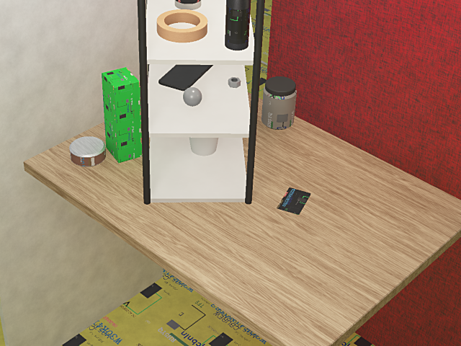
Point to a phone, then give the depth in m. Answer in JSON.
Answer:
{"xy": [184, 76], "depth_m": 1.977}

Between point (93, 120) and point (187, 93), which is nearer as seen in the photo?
point (187, 93)

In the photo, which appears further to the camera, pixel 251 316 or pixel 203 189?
pixel 203 189

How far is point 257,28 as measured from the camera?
1.654 meters

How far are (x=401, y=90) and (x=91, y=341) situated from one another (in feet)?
4.297

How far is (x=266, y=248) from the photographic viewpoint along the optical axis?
179.7 centimetres

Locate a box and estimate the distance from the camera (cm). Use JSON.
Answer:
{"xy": [122, 114], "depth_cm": 194.8}

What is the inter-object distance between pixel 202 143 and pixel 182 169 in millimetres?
78

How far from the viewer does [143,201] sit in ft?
6.240

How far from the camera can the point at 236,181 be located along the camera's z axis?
6.446 ft

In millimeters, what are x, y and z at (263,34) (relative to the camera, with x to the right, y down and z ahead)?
(182, -748, 4606)

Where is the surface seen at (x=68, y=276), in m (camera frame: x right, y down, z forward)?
(-0.507, 0.324, 2.663)

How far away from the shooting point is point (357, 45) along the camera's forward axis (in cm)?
234.6

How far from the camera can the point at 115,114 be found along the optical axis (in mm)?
1940

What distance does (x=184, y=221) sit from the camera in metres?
1.858

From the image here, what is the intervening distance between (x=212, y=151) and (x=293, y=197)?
238 mm

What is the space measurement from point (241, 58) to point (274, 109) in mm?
427

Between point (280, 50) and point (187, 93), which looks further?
point (280, 50)

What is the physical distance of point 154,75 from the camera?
6.531 feet
